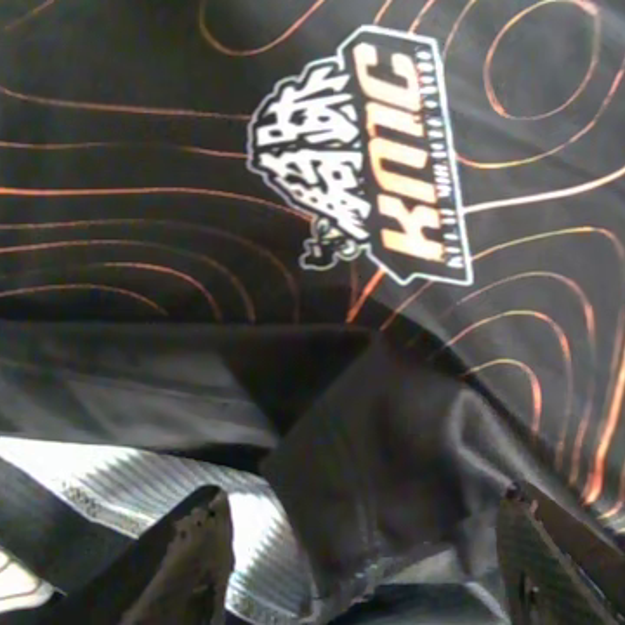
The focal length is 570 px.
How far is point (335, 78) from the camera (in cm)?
15.5
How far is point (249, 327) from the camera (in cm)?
14.9
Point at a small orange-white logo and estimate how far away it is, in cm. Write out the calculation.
Pixel: (361, 157)
Opposite edges: (262, 178), (453, 149)
Size in pixels = √((453 - 262)² + (178 - 149)²) = 193 px
Physical size ≈ 5.5 cm
Depth = focal length × physical size / size in pixels = 570 × 5.5 / 193 = 16.2 cm
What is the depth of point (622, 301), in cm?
17.6
